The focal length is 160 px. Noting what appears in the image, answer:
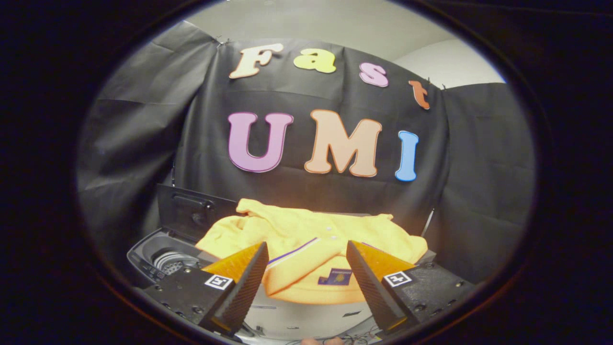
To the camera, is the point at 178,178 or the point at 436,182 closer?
the point at 178,178

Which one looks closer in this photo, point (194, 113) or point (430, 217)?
point (194, 113)

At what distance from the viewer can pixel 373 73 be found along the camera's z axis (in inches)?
23.75

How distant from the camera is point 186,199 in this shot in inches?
14.96

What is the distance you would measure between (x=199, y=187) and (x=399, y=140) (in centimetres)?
98.4

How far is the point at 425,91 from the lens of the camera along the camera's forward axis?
0.641 m

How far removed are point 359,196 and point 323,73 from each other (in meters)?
0.696

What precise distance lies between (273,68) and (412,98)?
762 millimetres

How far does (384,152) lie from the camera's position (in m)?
0.636

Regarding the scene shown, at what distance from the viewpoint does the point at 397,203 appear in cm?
69.1

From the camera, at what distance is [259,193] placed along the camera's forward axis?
65.9 cm

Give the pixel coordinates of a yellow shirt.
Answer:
[306, 240]

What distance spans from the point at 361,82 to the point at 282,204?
77.5cm

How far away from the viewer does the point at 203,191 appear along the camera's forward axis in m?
0.623

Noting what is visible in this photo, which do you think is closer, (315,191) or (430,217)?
(315,191)

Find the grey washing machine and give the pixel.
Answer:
(144, 256)

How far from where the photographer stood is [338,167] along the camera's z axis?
2.049ft

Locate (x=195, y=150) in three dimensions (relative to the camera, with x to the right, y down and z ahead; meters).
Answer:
(-0.534, -0.150, 0.576)

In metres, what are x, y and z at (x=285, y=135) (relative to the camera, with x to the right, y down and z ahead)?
(-0.101, -0.200, 0.611)
